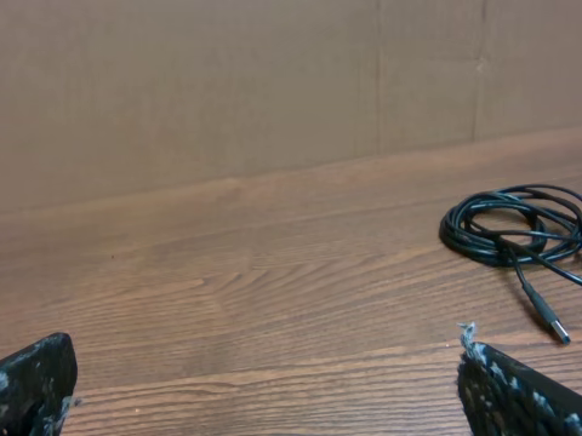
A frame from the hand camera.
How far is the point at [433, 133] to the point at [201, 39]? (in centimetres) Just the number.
37.0

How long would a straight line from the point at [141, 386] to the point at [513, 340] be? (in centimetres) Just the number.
27.9

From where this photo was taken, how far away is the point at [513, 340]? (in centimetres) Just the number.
29.3

